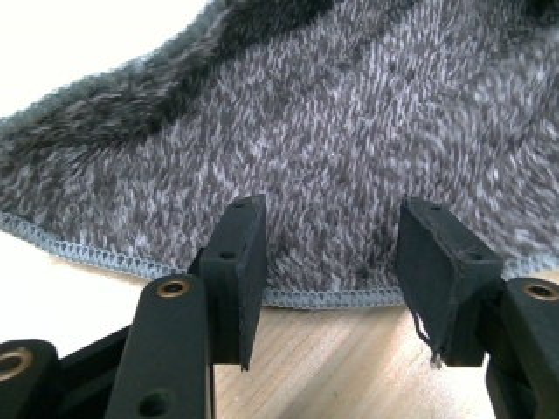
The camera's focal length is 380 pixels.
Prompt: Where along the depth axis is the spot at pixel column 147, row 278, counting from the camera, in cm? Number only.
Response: 9.6

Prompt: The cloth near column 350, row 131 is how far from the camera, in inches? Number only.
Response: 4.7

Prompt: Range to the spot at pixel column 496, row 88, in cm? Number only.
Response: 13.3

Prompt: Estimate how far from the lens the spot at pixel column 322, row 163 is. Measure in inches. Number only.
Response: 4.5

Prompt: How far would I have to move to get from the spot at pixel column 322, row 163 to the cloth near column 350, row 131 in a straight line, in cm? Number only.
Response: 1.5

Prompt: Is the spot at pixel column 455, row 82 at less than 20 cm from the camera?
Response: Yes

